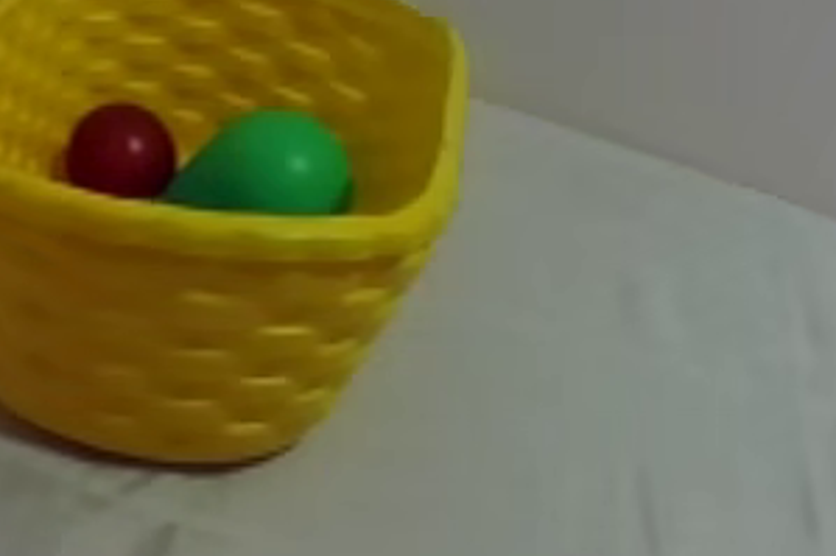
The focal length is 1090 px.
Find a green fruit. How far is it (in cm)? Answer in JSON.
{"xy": [264, 169], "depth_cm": 42.1}
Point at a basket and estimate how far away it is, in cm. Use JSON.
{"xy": [166, 325], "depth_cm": 31.4}
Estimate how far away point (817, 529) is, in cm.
41.7
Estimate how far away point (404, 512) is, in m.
0.379
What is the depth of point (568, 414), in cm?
43.9
